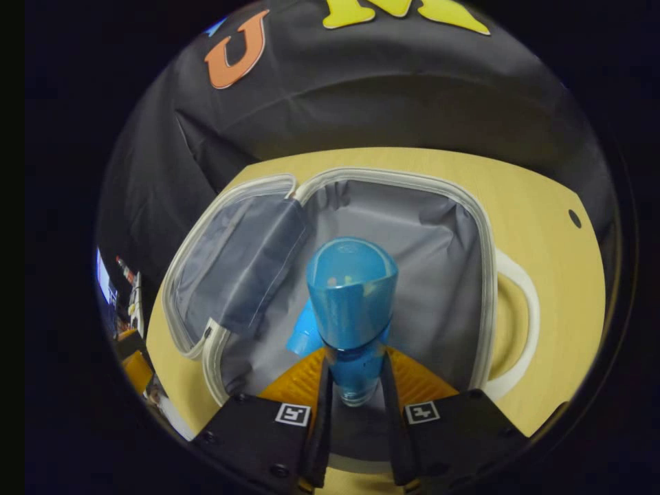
(1) Give the 3D distance separating the spot at (487, 400) and the spot at (544, 301).
A: 11.1 centimeters
B: 23.5 centimeters
Solution: B: 23.5 centimeters
(2) Compute the depth of the spot at (498, 225) in camera coordinates.
A: 38.7 centimeters
B: 26.5 centimeters
Solution: B: 26.5 centimeters
(3) What depth does the camera see the spot at (527, 199) at?
A: 27.6 centimeters
B: 50.8 centimeters
C: 15.0 centimeters
Solution: A: 27.6 centimeters
(4) Which is further off, the spot at (544, 301) or the spot at (485, 183)?
A: the spot at (544, 301)
B: the spot at (485, 183)
Solution: B: the spot at (485, 183)
(5) Between the spot at (498, 225) and the spot at (302, 367), what's the distance?
A: 32.9 centimeters
B: 72.1 centimeters
Solution: A: 32.9 centimeters
(6) depth from camera for the spot at (487, 400)
A: 5.0 centimeters
B: 3.1 centimeters
Solution: A: 5.0 centimeters
